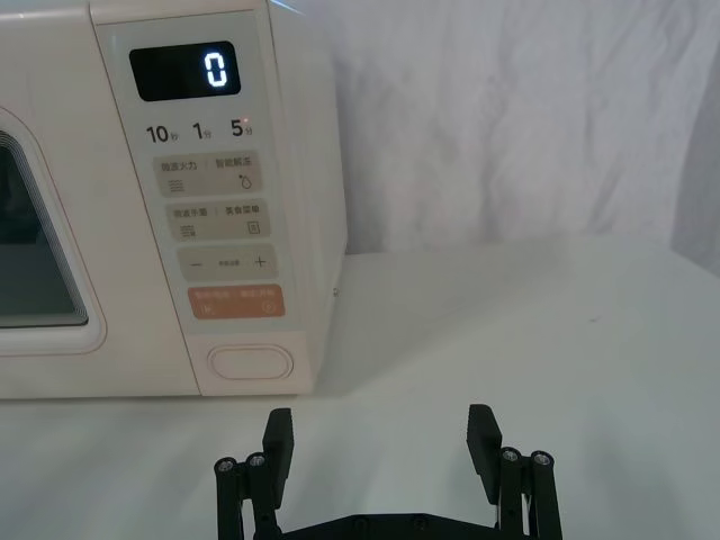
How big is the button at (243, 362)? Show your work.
Physical size ≈ 5.5 cm
Edges: (209, 364), (291, 360)
Apparent size = √((291 - 209)² + (364 - 360)²) = 82 px
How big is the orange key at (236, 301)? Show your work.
Physical size ≈ 5.7 cm
Edges: (191, 303), (283, 300)
Apparent size = √((283 - 191)² + (303 - 300)²) = 92 px
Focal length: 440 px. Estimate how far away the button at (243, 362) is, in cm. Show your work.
Depth = focal length · physical size / apparent size = 440 · 5.5 / 82 = 29.5 cm
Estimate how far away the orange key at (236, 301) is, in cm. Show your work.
Depth = focal length · physical size / apparent size = 440 · 5.7 / 92 = 27.3 cm
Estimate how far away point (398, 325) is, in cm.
39.5
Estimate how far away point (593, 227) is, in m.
0.618
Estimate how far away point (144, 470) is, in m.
0.267
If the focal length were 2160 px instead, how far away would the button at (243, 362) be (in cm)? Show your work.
Depth = focal length · physical size / apparent size = 2160 · 5.5 / 82 = 144.9 cm
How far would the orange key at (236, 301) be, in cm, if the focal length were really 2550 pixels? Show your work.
Depth = focal length · physical size / apparent size = 2550 · 5.7 / 92 = 158.0 cm
